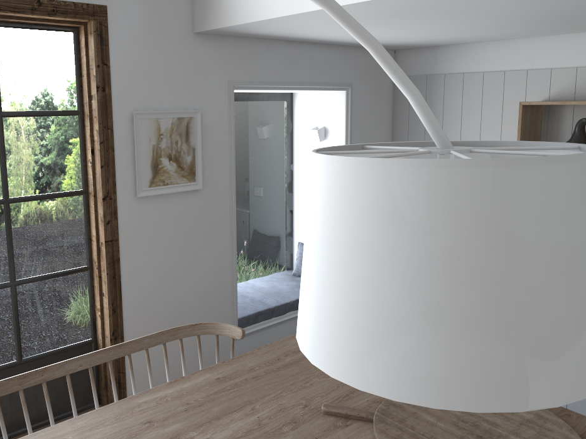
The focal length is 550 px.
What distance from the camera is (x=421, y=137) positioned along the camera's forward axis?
435 cm

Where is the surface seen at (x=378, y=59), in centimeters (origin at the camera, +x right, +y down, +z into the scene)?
(12, -23, 78)

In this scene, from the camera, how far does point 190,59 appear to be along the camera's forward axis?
10.3 ft

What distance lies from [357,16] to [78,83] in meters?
1.49

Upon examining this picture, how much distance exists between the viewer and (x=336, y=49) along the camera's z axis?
396 cm

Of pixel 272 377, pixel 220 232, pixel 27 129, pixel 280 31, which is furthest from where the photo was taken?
pixel 220 232

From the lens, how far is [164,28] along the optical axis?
301 cm

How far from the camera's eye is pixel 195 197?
333 cm

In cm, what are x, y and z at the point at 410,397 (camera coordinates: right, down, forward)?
(14, 21, 67)

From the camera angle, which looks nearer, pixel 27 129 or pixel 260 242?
pixel 27 129

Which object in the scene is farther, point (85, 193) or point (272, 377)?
point (85, 193)

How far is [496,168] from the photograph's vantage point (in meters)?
0.63

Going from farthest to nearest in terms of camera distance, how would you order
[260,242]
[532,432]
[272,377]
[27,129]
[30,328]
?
1. [260,242]
2. [30,328]
3. [27,129]
4. [272,377]
5. [532,432]

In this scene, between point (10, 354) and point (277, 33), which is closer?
point (10, 354)

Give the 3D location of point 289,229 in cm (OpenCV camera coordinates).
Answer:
(-3, 9, 474)

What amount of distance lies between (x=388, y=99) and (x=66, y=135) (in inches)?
101

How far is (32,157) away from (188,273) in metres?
1.13

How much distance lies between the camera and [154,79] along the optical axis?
9.90 ft

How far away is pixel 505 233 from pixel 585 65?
334 centimetres

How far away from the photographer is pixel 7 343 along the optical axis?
285 cm

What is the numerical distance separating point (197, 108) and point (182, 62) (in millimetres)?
282

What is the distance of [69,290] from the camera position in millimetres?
3027

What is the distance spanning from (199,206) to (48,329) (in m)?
1.08
